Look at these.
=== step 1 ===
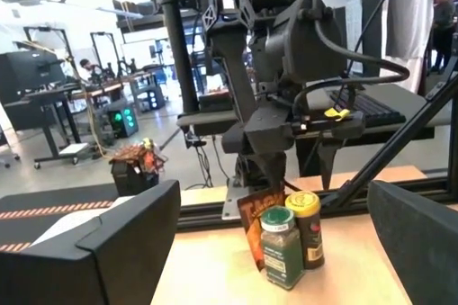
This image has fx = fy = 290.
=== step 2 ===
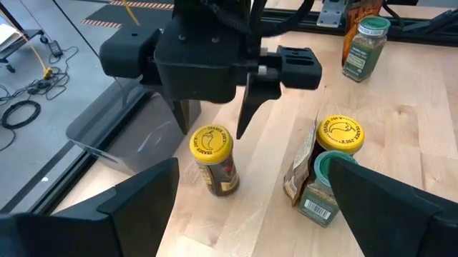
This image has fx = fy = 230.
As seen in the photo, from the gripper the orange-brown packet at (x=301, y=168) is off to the right.
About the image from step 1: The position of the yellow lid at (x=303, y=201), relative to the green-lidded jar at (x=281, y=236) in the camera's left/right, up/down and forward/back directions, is 3.5 cm right, 4.0 cm up and 3.2 cm forward.
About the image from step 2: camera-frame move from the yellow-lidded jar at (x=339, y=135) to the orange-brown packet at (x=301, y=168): 3.9 cm left, 3.6 cm down and 1.1 cm forward
